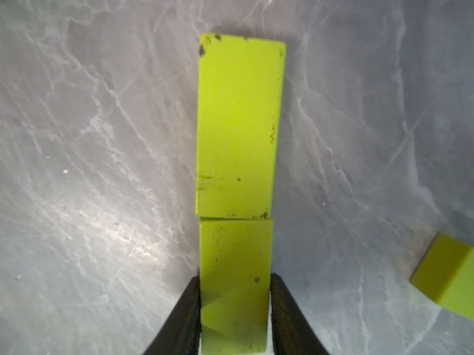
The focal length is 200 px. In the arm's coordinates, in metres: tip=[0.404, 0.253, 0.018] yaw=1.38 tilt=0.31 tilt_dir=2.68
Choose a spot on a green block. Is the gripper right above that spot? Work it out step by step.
Green block: pixel (461, 277)
Spot straight below the gripper: (238, 287)
Gap right in the picture ≈ 0.103 m
Gap up in the picture ≈ 0.006 m
Picture right, in the arm's axes = (cos(yaw), sin(yaw)) = (cos(1.38), sin(1.38)) = (0.190, 0.982)
Picture up, in the arm's axes = (-sin(yaw), cos(yaw)) = (-0.982, 0.190)
Move = gap right · picture right + gap up · picture up = 0.103 · (0.190, 0.982) + 0.006 · (-0.982, 0.190) = (0.014, 0.102) m
Goal = tip + move = (0.404, 0.253) + (0.014, 0.102) = (0.418, 0.355) m
Distance to move = √(0.014² + 0.102²) = 0.103 m
Lined up (within 0.02 m)? 0.103 ≥ 0.02, so no
